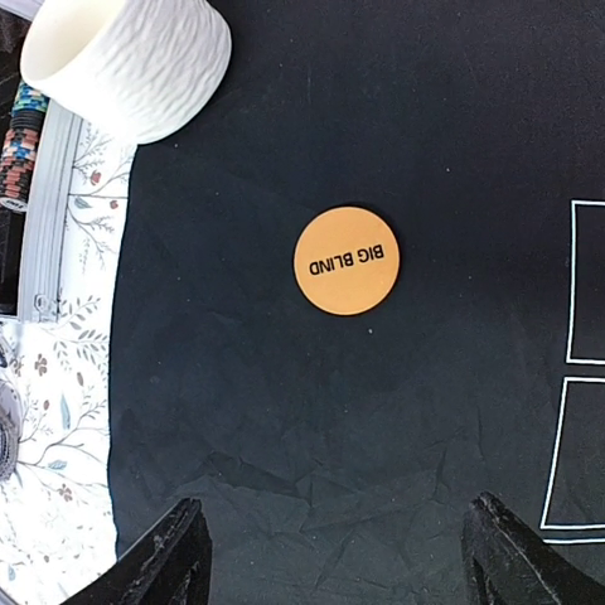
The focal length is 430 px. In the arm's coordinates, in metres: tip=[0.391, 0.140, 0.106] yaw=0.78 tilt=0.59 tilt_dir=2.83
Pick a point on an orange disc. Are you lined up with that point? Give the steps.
Orange disc: at (345, 255)
Going straight down, the gripper lands at: (398, 430)
Offset right in the image ~ -0.022 m
Offset up in the image ~ 0.079 m
Image right, in the arm's axes = (cos(yaw), sin(yaw)) = (cos(0.78), sin(0.78)) = (0.711, 0.703)
Image up, in the arm's axes = (-sin(yaw), cos(yaw)) = (-0.703, 0.711)
Move = offset right * image right + offset up * image up = -0.022 * (0.711, 0.703) + 0.079 * (-0.703, 0.711) = (-0.071, 0.041) m
New position = tip + move = (0.391, 0.140) + (-0.071, 0.041) = (0.320, 0.181) m
Length of the move = sqrt((-0.071)**2 + 0.041**2) = 0.082 m
Lined up (within 0.02 m)? 0.082 >= 0.02, so no
